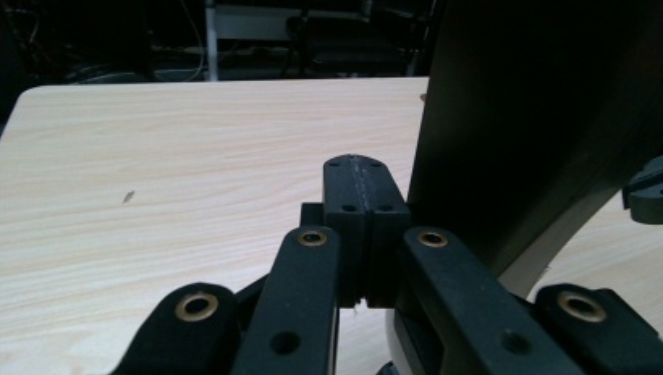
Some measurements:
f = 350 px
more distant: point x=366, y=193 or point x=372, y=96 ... point x=372, y=96
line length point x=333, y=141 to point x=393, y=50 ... 104cm
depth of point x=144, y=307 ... 24cm
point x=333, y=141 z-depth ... 43cm
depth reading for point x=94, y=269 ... 25cm
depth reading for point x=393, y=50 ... 133cm
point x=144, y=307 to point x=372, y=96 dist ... 43cm
